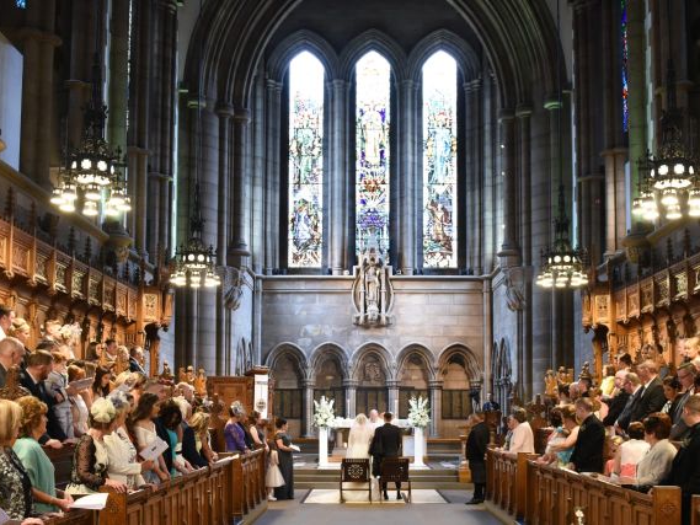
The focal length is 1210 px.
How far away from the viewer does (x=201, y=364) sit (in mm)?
30909

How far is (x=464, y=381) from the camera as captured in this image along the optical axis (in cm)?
3754

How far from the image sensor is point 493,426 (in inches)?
939

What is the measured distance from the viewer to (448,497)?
71.0ft

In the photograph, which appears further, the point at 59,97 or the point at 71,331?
the point at 59,97

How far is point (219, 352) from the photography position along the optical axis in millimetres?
31613

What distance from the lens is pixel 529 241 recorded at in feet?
108

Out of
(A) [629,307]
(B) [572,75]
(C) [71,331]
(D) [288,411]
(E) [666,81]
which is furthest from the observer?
(D) [288,411]

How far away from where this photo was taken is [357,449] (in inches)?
868

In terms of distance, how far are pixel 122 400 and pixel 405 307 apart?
2827 cm

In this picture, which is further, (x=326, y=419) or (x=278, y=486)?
(x=326, y=419)

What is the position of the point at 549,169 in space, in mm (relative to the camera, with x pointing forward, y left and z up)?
(31722, -5205, 2442)

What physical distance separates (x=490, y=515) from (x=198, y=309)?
1488 centimetres

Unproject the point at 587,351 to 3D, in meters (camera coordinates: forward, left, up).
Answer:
(27.43, -5.36, -2.00)

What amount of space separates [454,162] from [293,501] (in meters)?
20.6

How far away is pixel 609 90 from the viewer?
26.4 m

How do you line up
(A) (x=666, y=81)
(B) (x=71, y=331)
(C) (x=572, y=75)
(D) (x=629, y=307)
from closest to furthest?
(B) (x=71, y=331)
(A) (x=666, y=81)
(D) (x=629, y=307)
(C) (x=572, y=75)

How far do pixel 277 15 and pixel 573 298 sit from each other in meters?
12.5

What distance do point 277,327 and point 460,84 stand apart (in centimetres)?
1002

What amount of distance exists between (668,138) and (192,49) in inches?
711

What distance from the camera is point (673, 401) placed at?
39.4 ft

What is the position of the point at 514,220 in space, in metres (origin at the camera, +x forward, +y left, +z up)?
(34.49, -4.68, 1.19)

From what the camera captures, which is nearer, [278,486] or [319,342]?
[278,486]
